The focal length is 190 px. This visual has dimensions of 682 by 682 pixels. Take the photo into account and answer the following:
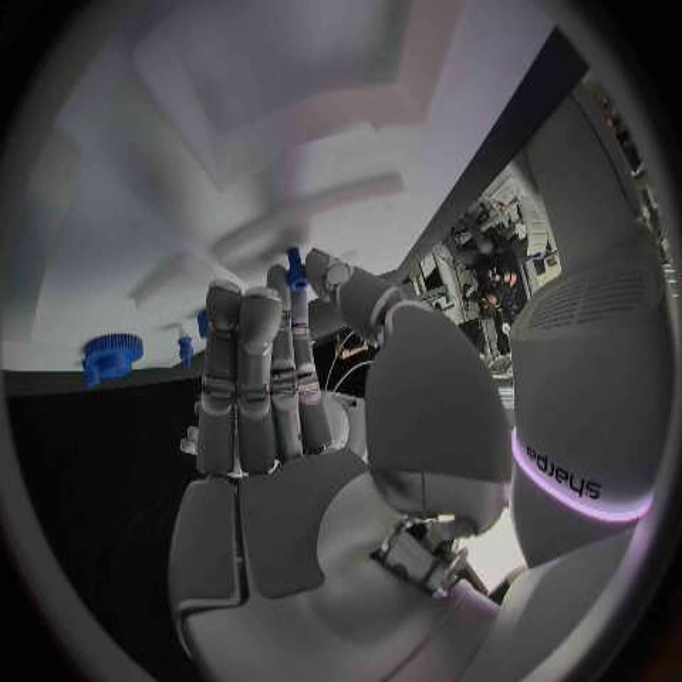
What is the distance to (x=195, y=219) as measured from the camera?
0.213 ft

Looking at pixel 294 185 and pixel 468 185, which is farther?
pixel 468 185

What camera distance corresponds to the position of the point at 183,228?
0.065 m

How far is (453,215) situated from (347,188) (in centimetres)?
14.3

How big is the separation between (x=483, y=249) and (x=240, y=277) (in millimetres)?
2744

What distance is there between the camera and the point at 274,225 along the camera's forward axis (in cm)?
8.9

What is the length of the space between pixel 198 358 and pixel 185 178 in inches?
11.91

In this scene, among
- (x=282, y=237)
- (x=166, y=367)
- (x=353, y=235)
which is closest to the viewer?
(x=282, y=237)

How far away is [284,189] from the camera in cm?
7.5

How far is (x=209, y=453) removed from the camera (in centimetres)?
6.5

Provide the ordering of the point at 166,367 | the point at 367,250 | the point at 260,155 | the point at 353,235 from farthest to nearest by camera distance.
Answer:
the point at 166,367 > the point at 367,250 > the point at 353,235 > the point at 260,155

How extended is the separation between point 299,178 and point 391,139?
0.043m

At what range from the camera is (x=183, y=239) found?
0.070 metres

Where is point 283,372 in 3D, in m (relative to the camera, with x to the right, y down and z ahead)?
(-0.028, 0.014, 0.098)

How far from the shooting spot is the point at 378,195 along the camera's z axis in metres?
0.093

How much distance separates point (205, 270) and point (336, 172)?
8.8 cm

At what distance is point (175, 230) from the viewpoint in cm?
6.3

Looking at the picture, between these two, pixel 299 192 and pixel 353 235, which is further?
pixel 353 235

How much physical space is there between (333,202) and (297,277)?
0.132 feet

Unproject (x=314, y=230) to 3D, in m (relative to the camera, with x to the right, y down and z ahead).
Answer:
(-0.012, -0.051, 0.106)

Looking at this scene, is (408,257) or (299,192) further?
(408,257)

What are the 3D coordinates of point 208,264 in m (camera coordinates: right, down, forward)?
(-0.076, -0.036, 0.096)

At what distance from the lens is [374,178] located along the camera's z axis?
0.085m
